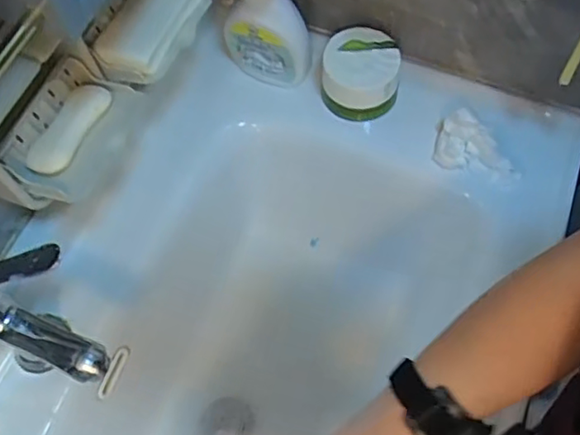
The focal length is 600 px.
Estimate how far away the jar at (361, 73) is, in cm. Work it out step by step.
Edges: (361, 26), (361, 121)
True span ≈ 10.7 cm
Span in pixels = 121 - 26 = 95 px
Distance = focal length × true span / span in pixels = 600 × 10.7 / 95 = 67.6 cm
